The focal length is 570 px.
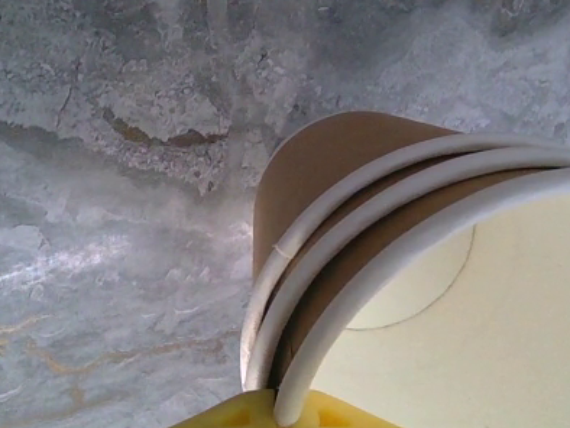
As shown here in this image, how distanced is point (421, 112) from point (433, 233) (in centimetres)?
16.8

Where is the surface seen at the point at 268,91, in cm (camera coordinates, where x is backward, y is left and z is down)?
(-17.8, 0.5, -3.8)

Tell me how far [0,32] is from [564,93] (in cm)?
27.2

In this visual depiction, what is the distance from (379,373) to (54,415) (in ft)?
0.335

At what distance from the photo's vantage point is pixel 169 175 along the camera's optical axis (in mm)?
167

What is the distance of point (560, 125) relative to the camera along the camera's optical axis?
0.308 metres

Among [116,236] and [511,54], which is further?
[511,54]

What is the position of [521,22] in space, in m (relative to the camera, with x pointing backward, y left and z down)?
(-0.250, -0.104, -0.084)

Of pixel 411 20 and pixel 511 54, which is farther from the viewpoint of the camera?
pixel 511 54

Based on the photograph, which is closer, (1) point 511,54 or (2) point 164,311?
(2) point 164,311

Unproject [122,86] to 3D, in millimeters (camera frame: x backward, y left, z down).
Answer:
(-148, 43, -34)

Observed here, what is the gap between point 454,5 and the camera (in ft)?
0.715

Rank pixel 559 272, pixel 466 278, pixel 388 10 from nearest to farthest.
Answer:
pixel 559 272 → pixel 466 278 → pixel 388 10

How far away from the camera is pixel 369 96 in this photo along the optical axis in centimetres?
20.7

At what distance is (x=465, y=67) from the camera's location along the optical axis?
23.7 cm

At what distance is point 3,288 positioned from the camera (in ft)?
0.485

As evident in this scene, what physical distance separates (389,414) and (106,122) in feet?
0.338

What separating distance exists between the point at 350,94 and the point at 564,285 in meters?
0.102

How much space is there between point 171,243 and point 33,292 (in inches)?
1.67

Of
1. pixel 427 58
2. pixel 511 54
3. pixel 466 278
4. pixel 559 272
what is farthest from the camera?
pixel 511 54

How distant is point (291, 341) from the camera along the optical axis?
0.080 m

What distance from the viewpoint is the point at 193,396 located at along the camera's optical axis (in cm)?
20.9

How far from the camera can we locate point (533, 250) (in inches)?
5.15
